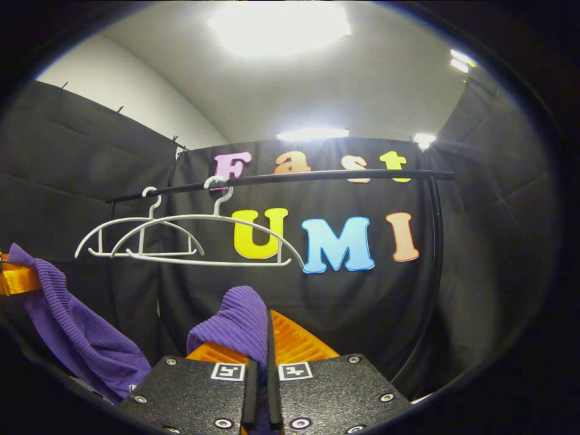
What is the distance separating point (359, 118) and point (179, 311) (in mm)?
3262

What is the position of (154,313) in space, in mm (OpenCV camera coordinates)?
(-819, 691, 846)

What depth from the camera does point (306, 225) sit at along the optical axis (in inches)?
39.74

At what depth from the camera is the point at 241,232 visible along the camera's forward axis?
105.2 centimetres

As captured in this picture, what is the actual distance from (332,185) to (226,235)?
685 millimetres

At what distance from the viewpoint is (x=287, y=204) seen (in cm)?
108.0

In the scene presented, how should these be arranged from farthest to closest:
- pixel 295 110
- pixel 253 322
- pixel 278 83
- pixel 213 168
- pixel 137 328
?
pixel 295 110
pixel 278 83
pixel 213 168
pixel 137 328
pixel 253 322

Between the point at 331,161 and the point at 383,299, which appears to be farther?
the point at 331,161

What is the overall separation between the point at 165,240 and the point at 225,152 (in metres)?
0.81

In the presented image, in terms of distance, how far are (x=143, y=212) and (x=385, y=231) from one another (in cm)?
140.8

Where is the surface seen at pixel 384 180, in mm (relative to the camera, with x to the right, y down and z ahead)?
(572, -250, 1049)

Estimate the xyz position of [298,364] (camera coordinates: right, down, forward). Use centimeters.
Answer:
(0.7, 7.6, 6.4)

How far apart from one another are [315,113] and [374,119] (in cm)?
93.4

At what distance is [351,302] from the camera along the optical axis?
835 millimetres

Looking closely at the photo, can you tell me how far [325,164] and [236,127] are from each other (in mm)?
2187

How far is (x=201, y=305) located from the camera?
0.92 m

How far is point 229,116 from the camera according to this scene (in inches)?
93.82

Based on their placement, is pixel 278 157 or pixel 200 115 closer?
pixel 278 157

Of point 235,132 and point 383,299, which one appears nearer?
point 383,299

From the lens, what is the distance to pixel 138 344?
63.0cm

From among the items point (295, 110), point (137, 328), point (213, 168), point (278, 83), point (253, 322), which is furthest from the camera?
point (295, 110)

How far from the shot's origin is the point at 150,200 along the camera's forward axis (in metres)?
1.02

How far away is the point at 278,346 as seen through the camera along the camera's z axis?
3.45 inches
